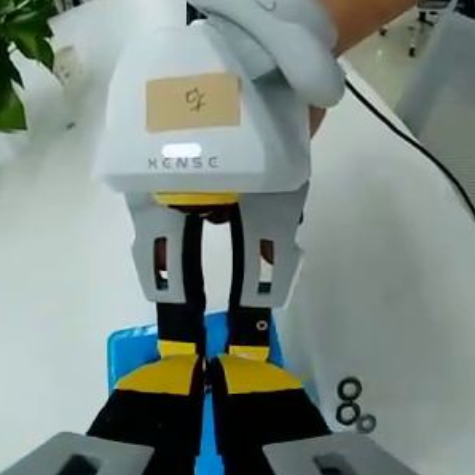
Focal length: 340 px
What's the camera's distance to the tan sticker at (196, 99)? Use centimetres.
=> 9 centimetres.
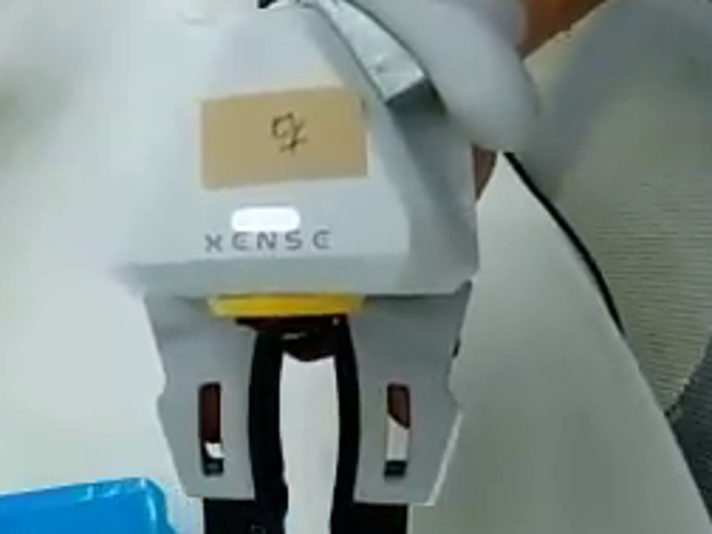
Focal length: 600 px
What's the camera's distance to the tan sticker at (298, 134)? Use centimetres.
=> 9 centimetres.
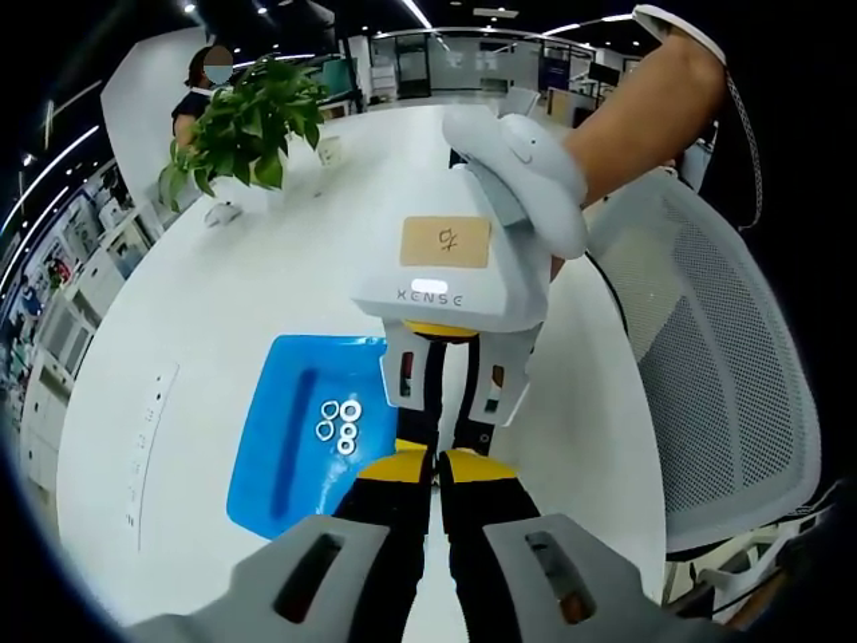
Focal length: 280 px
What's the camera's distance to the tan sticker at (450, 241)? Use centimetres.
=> 8 centimetres.
